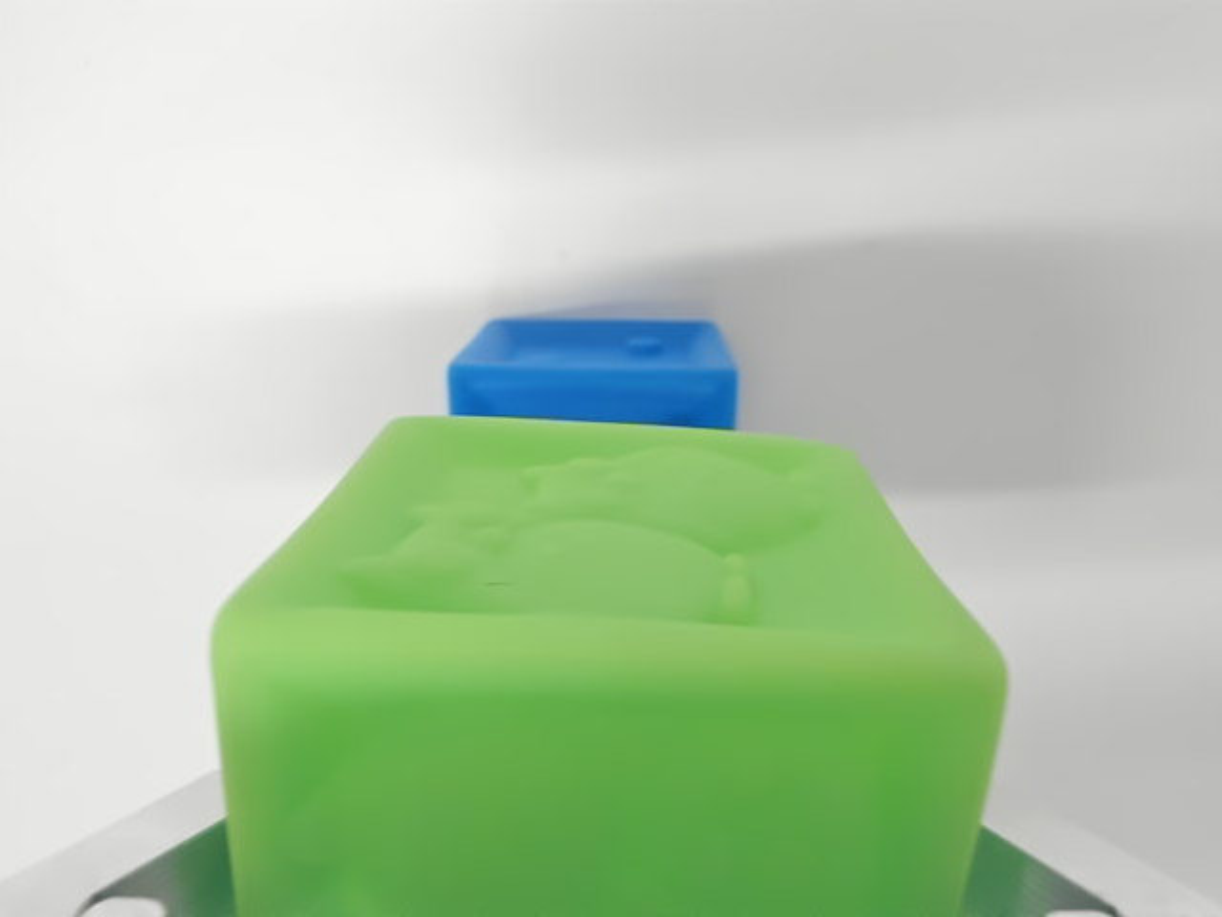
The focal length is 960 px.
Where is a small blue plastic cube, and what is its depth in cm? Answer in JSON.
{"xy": [669, 373], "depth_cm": 17.1}
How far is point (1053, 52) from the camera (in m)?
0.208
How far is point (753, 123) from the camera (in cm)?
21.2
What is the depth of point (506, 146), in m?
0.214
